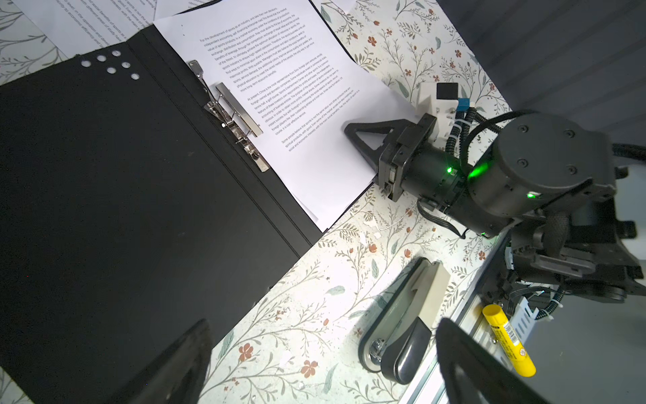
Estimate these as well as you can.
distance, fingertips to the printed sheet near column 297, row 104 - 281 mm
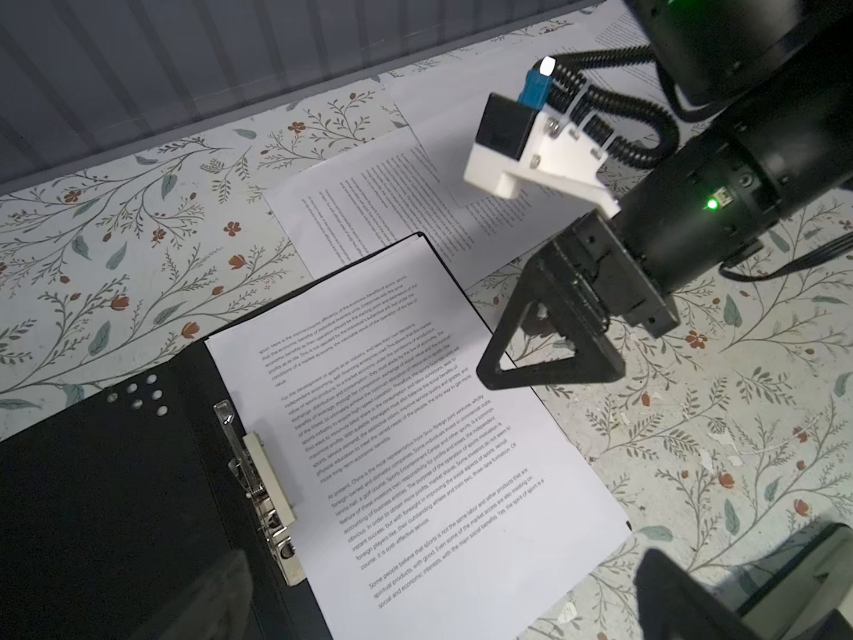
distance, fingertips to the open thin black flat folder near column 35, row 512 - 356 mm
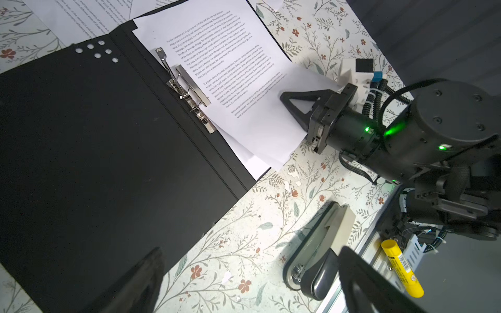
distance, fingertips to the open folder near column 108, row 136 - 252 mm
